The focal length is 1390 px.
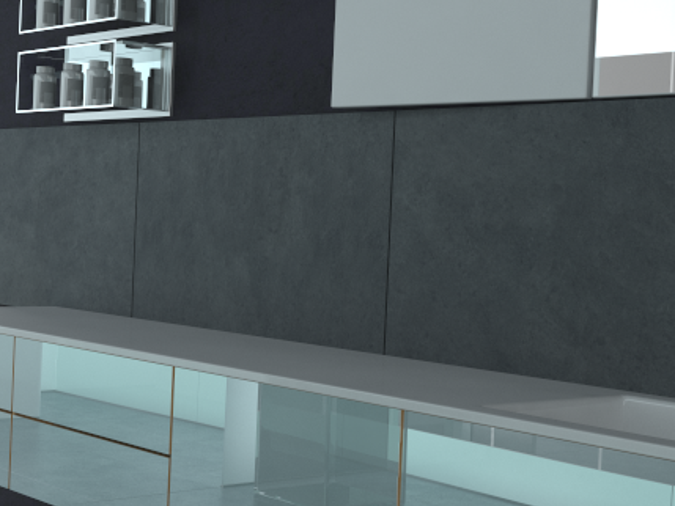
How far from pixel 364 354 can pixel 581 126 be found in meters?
1.03

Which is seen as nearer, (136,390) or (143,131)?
(136,390)

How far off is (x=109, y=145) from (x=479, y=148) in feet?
6.50

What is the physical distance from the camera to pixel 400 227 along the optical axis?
4.40 meters

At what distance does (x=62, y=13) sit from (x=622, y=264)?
2980mm

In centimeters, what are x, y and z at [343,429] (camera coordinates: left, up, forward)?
(-1, -44, 351)

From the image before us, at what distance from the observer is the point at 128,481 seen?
4205 millimetres

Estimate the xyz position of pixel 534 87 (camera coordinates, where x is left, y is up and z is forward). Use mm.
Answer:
(-548, 466, 3974)

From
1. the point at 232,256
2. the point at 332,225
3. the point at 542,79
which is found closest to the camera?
the point at 542,79

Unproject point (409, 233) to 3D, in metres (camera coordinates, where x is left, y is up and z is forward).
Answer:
(-0.22, 0.06, 4.36)

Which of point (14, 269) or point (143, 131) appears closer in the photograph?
point (143, 131)

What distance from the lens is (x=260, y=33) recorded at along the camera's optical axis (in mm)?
4951

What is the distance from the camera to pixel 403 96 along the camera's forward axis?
4.28 meters

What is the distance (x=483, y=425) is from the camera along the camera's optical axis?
3181mm

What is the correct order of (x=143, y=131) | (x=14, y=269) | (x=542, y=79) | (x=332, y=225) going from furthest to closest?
(x=14, y=269) → (x=143, y=131) → (x=332, y=225) → (x=542, y=79)

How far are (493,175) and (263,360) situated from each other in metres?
0.86

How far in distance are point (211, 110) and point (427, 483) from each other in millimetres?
2241

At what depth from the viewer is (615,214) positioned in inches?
150

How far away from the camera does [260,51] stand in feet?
16.2

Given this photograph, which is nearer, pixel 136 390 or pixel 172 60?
pixel 136 390

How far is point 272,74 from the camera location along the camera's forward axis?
4.89 meters

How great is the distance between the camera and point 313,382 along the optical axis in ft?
11.8

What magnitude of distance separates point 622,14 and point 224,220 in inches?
70.8
